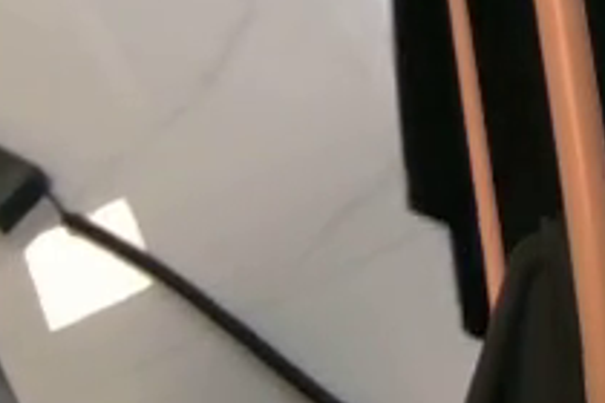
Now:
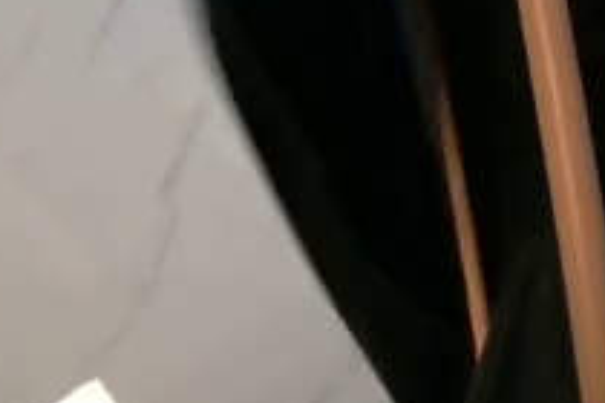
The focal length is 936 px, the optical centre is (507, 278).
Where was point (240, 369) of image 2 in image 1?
[283, 164]
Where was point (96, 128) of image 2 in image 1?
out of view
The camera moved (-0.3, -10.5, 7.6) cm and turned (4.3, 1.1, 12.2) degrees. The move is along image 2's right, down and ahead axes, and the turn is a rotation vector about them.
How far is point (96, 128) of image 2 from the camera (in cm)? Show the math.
Match in image 1: out of view, so can't triangulate
Depth by eye ≈ 141.9 cm
